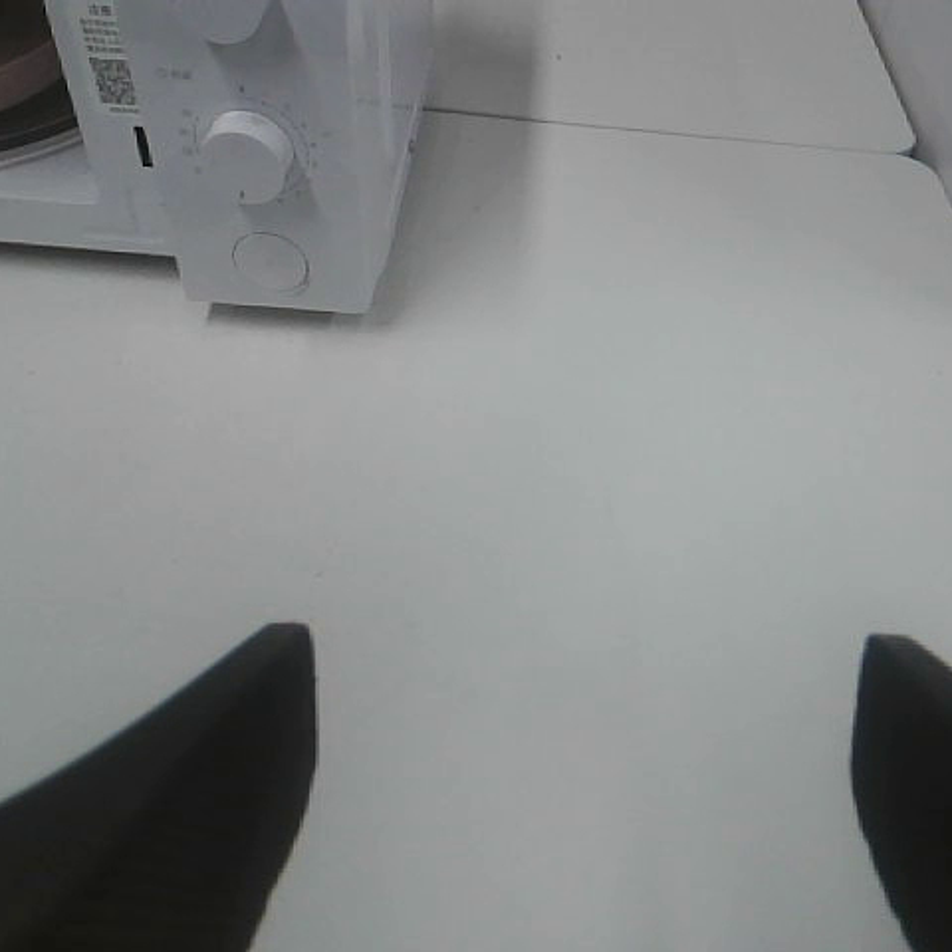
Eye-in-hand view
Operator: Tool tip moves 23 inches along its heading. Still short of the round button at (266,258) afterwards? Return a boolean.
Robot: False
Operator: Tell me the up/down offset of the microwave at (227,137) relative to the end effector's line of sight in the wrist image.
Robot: Up: 1.8 inches
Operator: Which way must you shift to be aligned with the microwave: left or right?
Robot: Left
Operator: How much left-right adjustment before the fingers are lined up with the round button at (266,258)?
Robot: Left: 6.1 inches
